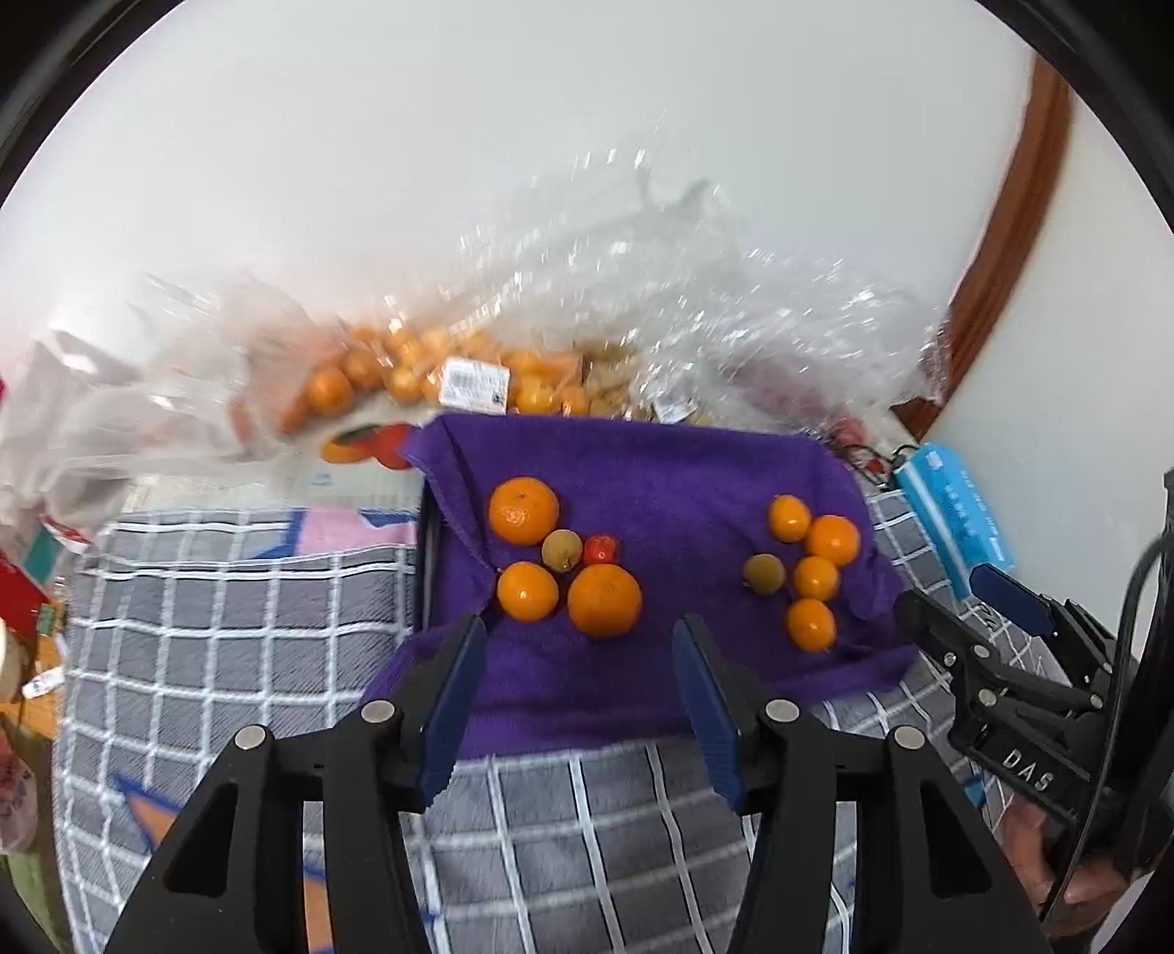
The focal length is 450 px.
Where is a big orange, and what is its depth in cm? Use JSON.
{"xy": [523, 508], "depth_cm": 25.8}
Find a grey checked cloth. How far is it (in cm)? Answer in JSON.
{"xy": [605, 849], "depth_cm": 17.5}
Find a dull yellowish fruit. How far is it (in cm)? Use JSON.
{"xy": [764, 574], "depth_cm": 27.7}
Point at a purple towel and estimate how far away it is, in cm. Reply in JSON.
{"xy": [687, 498], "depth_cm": 32.7}
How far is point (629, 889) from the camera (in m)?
0.161
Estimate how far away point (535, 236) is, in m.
0.282
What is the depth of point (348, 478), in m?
0.285
